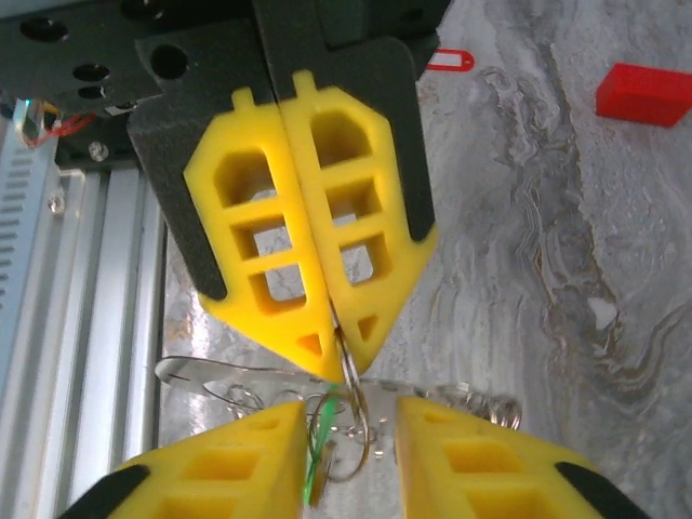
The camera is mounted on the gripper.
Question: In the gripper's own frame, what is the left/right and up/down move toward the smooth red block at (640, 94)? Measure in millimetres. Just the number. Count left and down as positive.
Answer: -222, -50

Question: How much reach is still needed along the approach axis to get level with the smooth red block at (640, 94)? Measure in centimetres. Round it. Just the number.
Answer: 27

